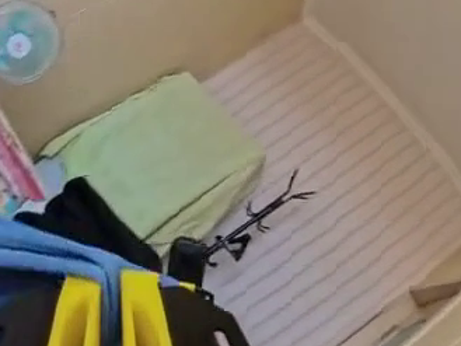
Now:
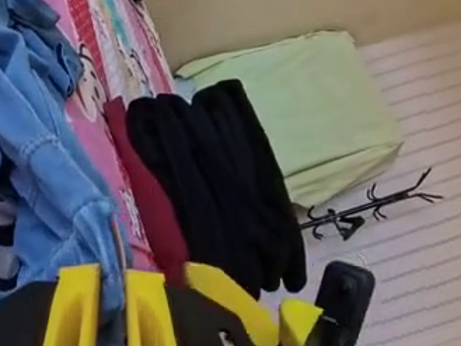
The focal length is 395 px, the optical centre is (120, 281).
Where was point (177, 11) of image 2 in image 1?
[26, 102]
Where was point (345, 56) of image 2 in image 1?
[191, 94]
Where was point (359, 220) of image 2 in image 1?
[246, 238]
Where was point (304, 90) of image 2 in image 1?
[162, 137]
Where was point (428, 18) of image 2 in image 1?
[260, 34]
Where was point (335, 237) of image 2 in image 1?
[228, 260]
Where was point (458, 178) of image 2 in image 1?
[326, 168]
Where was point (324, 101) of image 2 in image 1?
[182, 142]
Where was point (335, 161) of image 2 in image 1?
[206, 194]
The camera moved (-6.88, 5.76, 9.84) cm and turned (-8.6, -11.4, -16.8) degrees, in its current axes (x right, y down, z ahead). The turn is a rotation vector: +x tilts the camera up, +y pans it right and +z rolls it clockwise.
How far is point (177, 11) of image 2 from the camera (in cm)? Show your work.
Same point in image 1: (26, 102)
Lens distortion: too large to triangulate
Estimated depth ≈ 176.0 cm
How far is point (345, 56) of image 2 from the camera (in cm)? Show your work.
Same point in image 1: (191, 94)
Lens distortion: too large to triangulate
Estimated depth ≈ 191.1 cm
